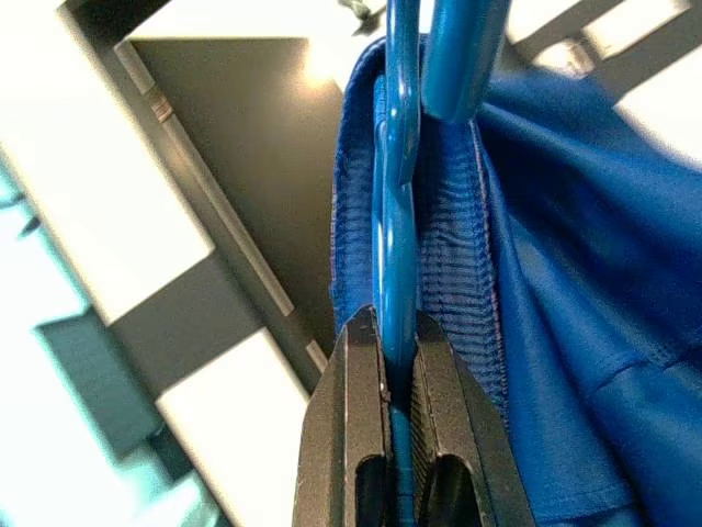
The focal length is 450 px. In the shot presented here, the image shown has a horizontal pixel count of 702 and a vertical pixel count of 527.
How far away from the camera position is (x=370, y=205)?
122 millimetres

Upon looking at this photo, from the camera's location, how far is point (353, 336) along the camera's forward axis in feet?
0.28

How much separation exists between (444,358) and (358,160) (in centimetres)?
6.4

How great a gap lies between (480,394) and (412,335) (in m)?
0.02

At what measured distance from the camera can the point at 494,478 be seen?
6.2 cm

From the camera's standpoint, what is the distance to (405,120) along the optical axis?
8.2cm

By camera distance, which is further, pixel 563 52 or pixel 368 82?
pixel 563 52

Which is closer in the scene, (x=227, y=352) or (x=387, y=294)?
(x=387, y=294)

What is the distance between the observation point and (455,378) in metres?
0.08

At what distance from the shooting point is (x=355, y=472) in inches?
2.45

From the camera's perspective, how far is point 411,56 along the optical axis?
0.08m

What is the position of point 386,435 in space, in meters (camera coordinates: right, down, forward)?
(0.006, 0.028, 0.069)

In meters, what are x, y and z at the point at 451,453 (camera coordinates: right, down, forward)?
(0.015, 0.029, 0.065)

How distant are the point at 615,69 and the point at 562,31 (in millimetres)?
143

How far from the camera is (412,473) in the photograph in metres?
0.08

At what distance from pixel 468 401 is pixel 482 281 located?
0.156 feet

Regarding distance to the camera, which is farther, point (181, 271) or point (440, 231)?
point (181, 271)

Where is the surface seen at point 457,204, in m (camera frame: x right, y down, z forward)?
(0.028, -0.014, 0.117)

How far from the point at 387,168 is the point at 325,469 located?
0.05 meters

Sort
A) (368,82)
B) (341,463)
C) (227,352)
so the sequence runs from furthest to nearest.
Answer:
(227,352) → (368,82) → (341,463)

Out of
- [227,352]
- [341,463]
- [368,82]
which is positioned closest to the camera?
[341,463]

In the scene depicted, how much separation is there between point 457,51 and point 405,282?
0.133 feet

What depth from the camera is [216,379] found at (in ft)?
2.96
